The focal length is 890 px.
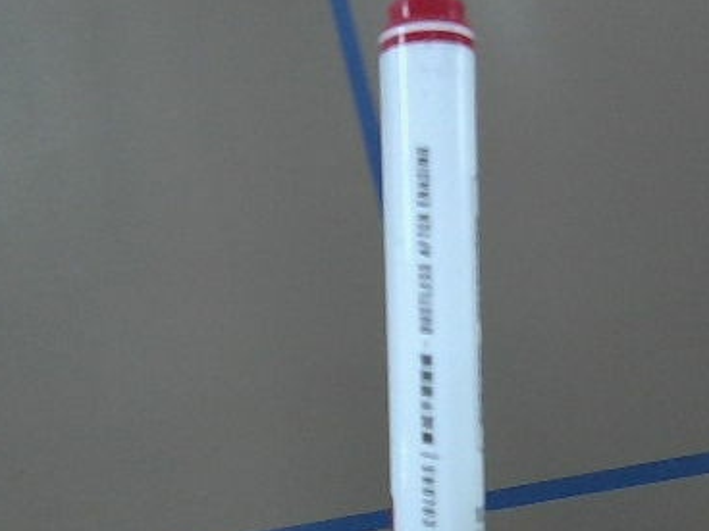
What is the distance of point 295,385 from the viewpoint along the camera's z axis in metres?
0.51

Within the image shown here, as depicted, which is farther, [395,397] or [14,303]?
[14,303]

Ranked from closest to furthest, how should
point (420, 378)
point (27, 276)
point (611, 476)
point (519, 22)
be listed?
1. point (420, 378)
2. point (611, 476)
3. point (519, 22)
4. point (27, 276)

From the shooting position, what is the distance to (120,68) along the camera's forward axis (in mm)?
556

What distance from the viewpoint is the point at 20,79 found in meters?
0.58

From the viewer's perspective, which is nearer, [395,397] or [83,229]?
[395,397]

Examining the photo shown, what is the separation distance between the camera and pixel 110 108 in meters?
0.56

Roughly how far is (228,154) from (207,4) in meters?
0.09

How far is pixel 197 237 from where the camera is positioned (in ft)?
1.75

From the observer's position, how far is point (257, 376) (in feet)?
1.69

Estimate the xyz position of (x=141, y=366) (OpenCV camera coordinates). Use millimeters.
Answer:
(-128, 61, 539)

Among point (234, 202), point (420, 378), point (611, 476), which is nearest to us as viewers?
point (420, 378)

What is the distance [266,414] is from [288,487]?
44 mm

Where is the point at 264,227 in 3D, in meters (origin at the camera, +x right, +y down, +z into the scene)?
(-0.051, -0.021, 0.519)

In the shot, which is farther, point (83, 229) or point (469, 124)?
point (83, 229)

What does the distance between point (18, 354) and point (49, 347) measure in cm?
2.3

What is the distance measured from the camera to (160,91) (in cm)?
54.6

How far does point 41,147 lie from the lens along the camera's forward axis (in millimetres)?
570

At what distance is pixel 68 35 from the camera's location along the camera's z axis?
0.57 meters

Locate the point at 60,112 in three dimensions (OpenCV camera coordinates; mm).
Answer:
(-181, -94, 567)

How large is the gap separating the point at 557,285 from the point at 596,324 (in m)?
0.03

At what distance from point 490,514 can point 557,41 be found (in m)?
0.25

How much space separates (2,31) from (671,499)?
0.49m
